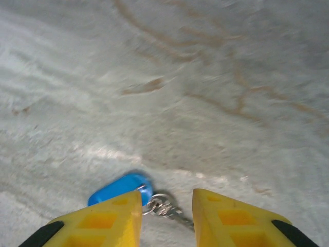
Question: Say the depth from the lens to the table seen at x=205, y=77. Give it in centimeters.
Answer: Looks like 10.5 centimeters.

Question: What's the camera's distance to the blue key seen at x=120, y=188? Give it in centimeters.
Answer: Its depth is about 12.3 centimeters.

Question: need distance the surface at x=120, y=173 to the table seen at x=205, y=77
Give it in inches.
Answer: Roughly 3.0 inches.

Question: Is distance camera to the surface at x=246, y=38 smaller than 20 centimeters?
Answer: yes

